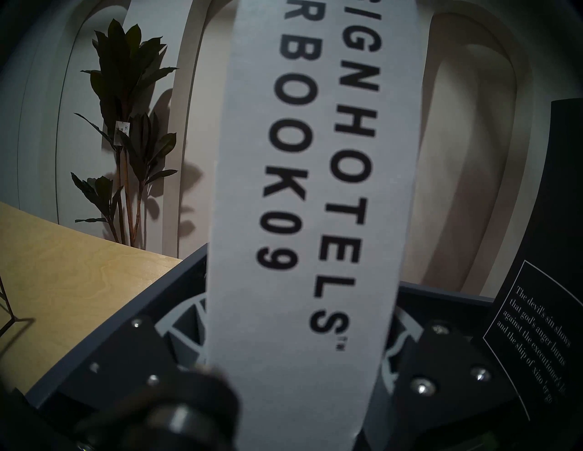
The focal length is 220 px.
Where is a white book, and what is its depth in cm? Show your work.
Location: (314, 188)
Edge pixels: (213, 214), (406, 233)
Apparent size = √((406 − 213)² + (233 − 214)²) = 194 px
Actual size ≈ 4.8 cm
Distance = focal length × actual size ÷ apparent size = 220 × 4.8 ÷ 194 = 5.4 cm
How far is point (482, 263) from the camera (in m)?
1.287
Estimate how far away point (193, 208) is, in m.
1.490
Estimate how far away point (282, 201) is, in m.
0.052
